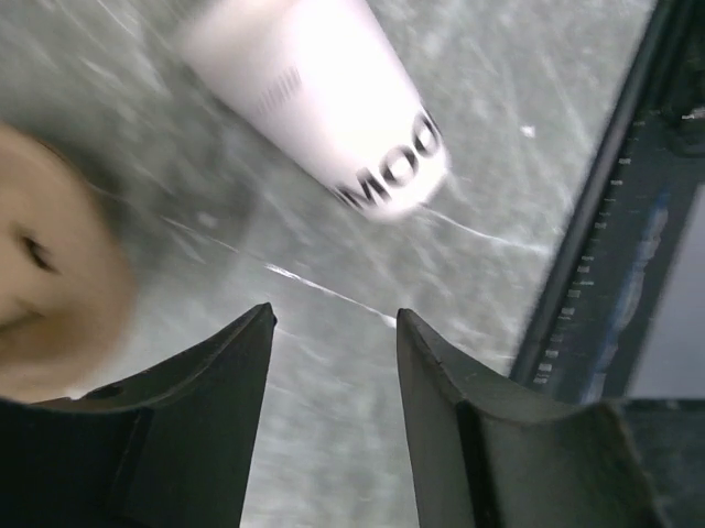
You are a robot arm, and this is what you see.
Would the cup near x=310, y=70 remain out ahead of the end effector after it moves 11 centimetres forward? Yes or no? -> No
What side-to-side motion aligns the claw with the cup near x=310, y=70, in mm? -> 12 millimetres to the left or so.
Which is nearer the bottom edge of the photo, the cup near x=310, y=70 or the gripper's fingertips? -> The gripper's fingertips are nearer the bottom of the photo than the cup near x=310, y=70.
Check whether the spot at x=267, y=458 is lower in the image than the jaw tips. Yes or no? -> Yes.
